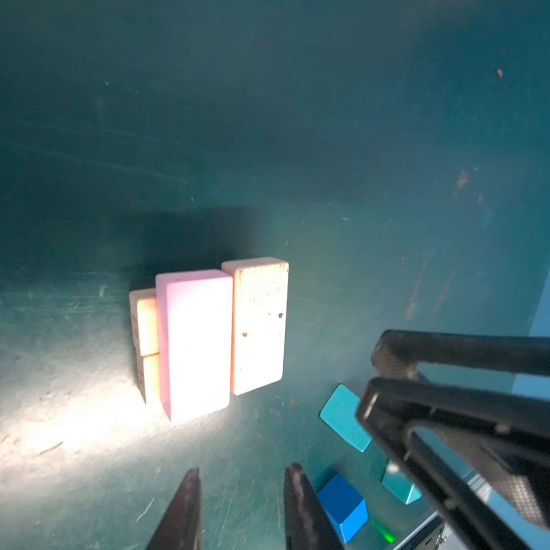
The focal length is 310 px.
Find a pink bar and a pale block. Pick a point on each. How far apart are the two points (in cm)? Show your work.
Pink bar: pixel (195, 294), depth ≈ 12.4 cm
Pale block: pixel (262, 273), depth ≈ 13.9 cm
Difference across the image ≈ 3.0 cm
Depth difference = 13.9 - 12.4 = 1.5 cm
Distance = √(difference across the image² + depth difference²) = √(3.0² + 1.5²) = 3.4 cm
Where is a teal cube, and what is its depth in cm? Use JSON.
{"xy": [338, 411], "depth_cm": 24.2}
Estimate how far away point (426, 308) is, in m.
0.282
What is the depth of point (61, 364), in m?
0.132
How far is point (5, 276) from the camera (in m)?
0.113
